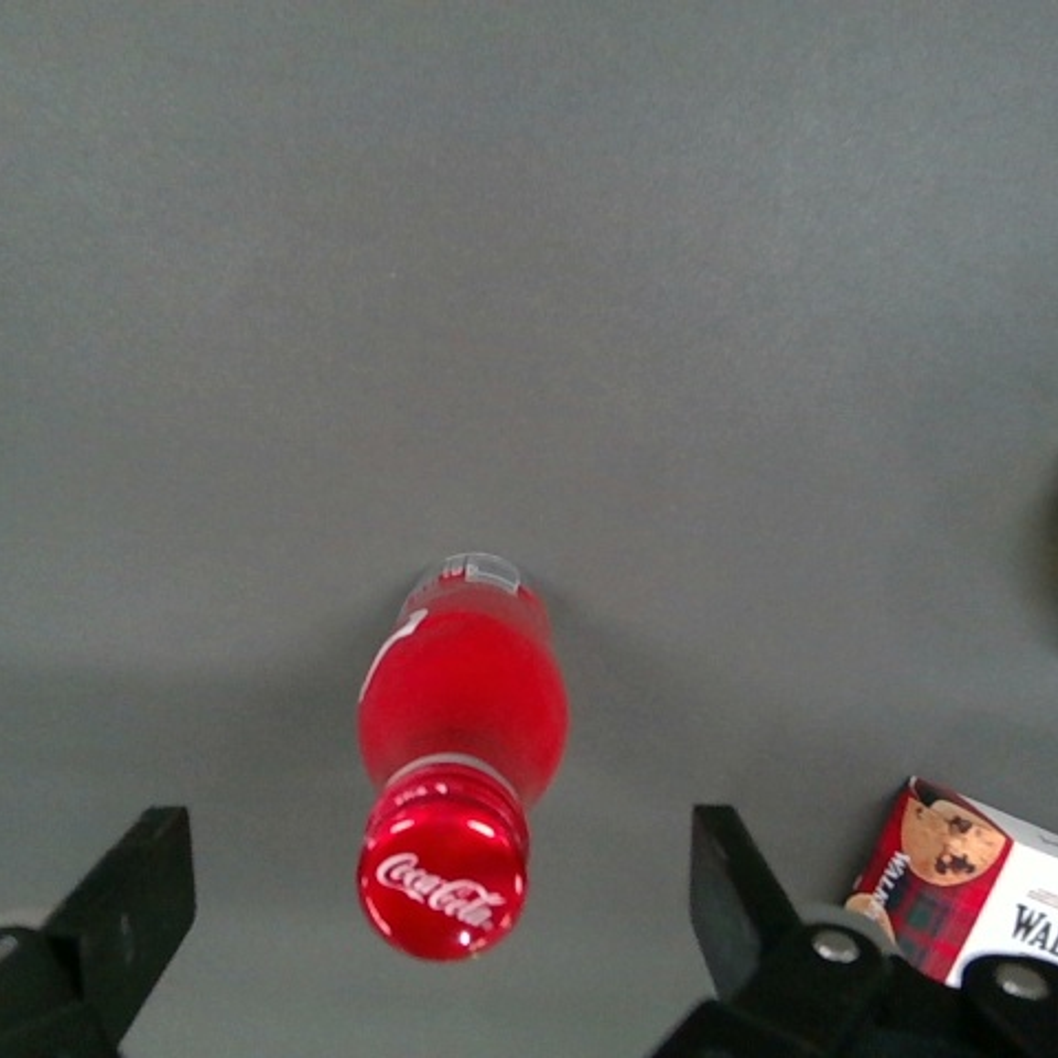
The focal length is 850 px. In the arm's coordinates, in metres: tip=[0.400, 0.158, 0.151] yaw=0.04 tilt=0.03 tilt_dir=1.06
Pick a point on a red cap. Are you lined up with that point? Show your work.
Red cap: at (448, 838)
Going straight down, the gripper lands at: (433, 821)
Gap right in the image ≈ 0.003 m
Gap up in the image ≈ 0.002 m
Image right, in the arm's axes = (cos(yaw), sin(yaw)) = (cos(0.04), sin(0.04)) = (0.999, 0.040)
Image up, in the arm's axes = (-sin(yaw), cos(yaw)) = (-0.040, 0.999)
Move = gap right × image right + gap up × image up = 0.003 × (0.999, 0.040) + 0.002 × (-0.040, 0.999) = (0.003, 0.002) m
Goal = tip + move = (0.400, 0.158) + (0.003, 0.002) = (0.403, 0.160) m
Length of the move = √(0.003² + 0.002²) = 0.004 m
Lined up (within 0.02 m)? 0.004 < 0.02, so yes
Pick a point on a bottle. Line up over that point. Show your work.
Bottle: at (463, 710)
Going straight down, the gripper lands at: (433, 821)
Gap right in the image ≈ 0.005 m
Gap up in the image ≈ 0.012 m
Image right, in the arm's axes = (cos(yaw), sin(yaw)) = (cos(0.04), sin(0.04)) = (0.999, 0.040)
Image up, in the arm's axes = (-sin(yaw), cos(yaw)) = (-0.040, 0.999)
Move = gap right × image right + gap up × image up = 0.005 × (0.999, 0.040) + 0.012 × (-0.040, 0.999) = (0.005, 0.012) m
Goal = tip + move = (0.400, 0.158) + (0.005, 0.012) = (0.405, 0.170) m
Length of the move = √(0.005² + 0.012²) = 0.013 m
Lined up to begin with (within 0.02 m)? 0.013 < 0.02, so yes
